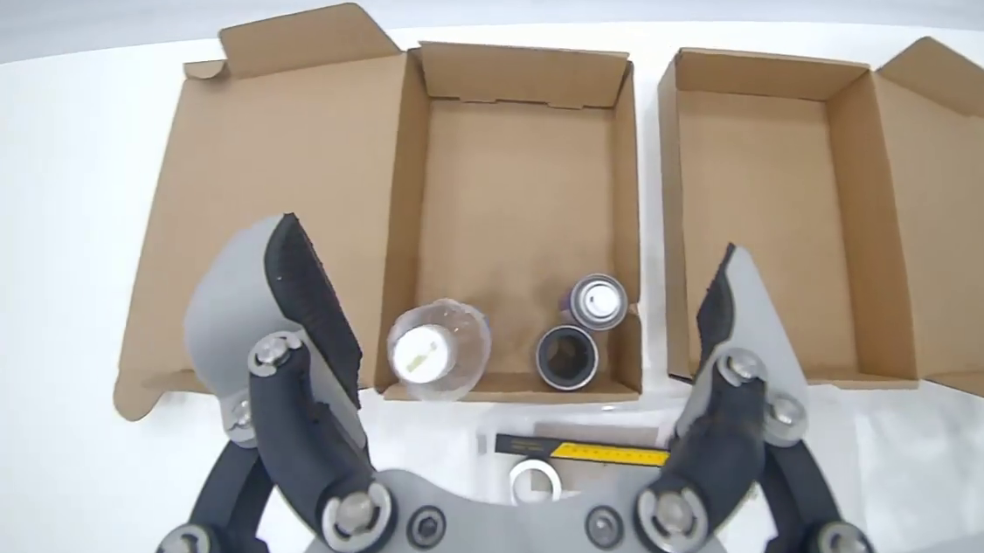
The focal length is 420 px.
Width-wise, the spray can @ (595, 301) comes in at 1.8 inches.
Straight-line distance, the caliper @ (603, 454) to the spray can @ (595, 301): 6.4 inches.
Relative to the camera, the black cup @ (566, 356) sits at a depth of 13.6 inches.
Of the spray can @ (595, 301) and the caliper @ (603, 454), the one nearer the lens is the spray can.
